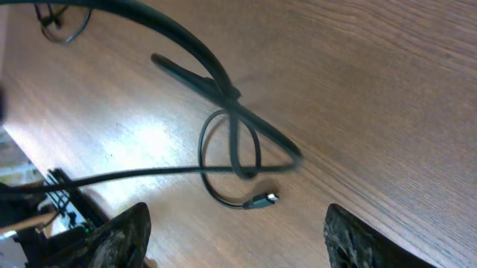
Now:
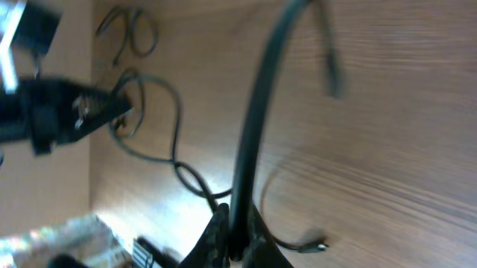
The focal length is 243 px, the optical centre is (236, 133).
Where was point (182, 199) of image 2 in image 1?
[121, 141]
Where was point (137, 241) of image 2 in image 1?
[53, 173]
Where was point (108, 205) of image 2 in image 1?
[22, 121]
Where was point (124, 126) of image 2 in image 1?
[58, 25]
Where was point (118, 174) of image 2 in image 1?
[41, 86]
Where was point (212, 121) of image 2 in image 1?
[181, 56]
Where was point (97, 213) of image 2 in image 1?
[6, 126]
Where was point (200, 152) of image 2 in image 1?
[155, 91]
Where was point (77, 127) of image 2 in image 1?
out of view
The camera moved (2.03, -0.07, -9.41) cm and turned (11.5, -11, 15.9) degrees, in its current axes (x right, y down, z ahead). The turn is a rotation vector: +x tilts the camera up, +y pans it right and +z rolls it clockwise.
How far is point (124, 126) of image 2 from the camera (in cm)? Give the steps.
In image 1: (58, 25)
Lens distortion: small
With the camera's turn undone = (58, 25) rotated by (-11.5, 11, -15.9) degrees = (115, 125)
Disparity in x = 115 - 124 = -9 px, too small to triangulate
Depth by eye ~ 71.4 cm
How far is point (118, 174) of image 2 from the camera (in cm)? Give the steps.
In image 1: (41, 86)
Lens distortion: small
With the camera's turn undone = (41, 86) rotated by (-11.5, 11, -15.9) degrees = (109, 180)
Disparity in x = 109 - 118 = -9 px, too small to triangulate
Depth by eye ~ 75.8 cm
